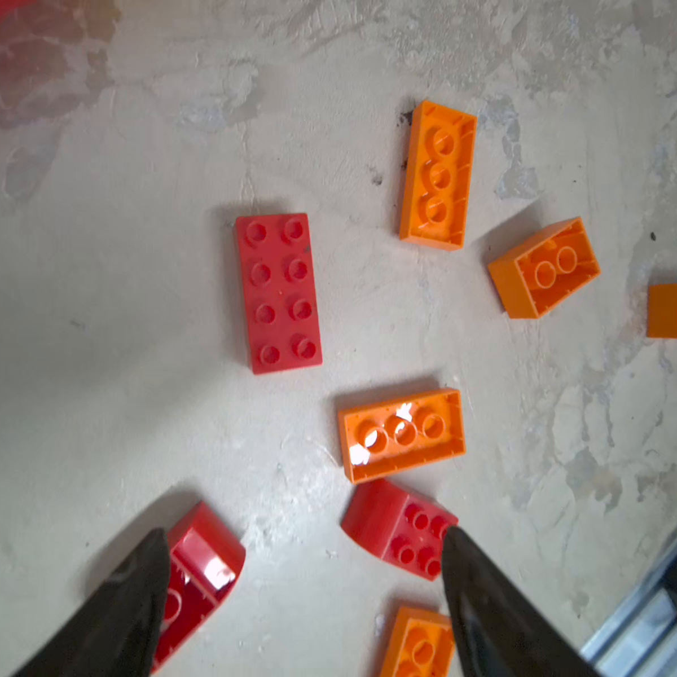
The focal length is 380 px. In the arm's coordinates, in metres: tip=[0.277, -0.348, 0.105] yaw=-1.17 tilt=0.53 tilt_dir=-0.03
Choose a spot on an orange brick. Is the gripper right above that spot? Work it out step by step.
Orange brick: at (444, 128)
Going straight down, the gripper lands at: (264, 444)
Gap right in the picture ≈ 0.088 m
Gap up in the picture ≈ 0.143 m
Picture right, in the arm's axes = (cos(yaw), sin(yaw)) = (cos(-1.17), sin(-1.17)) = (0.390, -0.921)
Picture up, in the arm's axes = (-sin(yaw), cos(yaw)) = (0.921, 0.390)
Move = gap right * picture right + gap up * picture up = 0.088 * (0.390, -0.921) + 0.143 * (0.921, 0.390) = (0.166, -0.025) m
New position = tip + move = (0.277, -0.348) + (0.166, -0.025) = (0.443, -0.373) m
Length of the move = sqrt(0.166^2 + (-0.025)^2) = 0.168 m
Lined up (within 0.02 m)? 0.168 >= 0.02, so no
